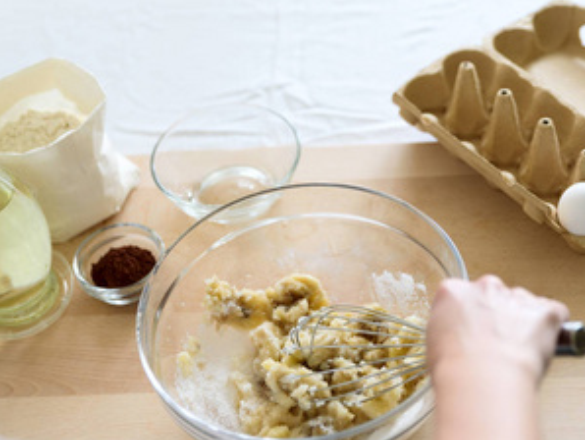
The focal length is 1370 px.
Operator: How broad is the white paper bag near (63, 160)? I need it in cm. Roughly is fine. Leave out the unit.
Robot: 9
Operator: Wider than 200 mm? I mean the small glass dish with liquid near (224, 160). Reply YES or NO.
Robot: NO
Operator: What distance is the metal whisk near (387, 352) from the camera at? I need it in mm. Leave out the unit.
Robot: 957
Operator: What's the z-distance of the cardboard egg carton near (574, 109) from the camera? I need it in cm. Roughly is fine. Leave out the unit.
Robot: 108
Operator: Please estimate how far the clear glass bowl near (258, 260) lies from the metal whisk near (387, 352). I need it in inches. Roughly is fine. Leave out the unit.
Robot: 6
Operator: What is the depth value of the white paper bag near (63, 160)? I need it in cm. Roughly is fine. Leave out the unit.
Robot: 106
